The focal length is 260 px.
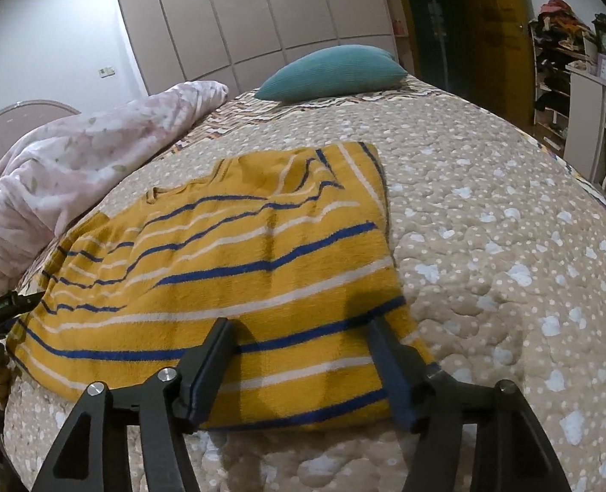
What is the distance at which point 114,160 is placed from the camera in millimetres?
560

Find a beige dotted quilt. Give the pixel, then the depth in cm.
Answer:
(497, 223), 15.2 cm

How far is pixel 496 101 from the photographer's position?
6.065 ft

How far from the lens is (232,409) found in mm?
90

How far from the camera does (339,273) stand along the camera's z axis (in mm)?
111

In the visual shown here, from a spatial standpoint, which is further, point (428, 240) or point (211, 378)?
point (428, 240)

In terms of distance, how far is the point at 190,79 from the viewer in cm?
177.8

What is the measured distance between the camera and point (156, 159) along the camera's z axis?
2.074ft

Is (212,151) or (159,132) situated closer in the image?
(212,151)

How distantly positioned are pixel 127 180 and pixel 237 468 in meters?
0.680

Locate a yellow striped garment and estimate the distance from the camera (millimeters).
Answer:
[228, 266], 128 millimeters

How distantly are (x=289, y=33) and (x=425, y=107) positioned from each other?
1793mm

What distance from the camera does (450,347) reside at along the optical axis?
0.104 m

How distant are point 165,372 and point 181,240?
0.117 m

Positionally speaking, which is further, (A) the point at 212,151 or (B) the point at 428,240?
(A) the point at 212,151

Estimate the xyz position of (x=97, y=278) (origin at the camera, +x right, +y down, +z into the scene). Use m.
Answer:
(-0.193, 0.029, 0.189)

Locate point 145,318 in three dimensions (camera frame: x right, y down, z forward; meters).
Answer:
(-0.082, 0.037, 0.115)

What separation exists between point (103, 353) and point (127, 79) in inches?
99.36

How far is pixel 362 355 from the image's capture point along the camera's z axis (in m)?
0.095
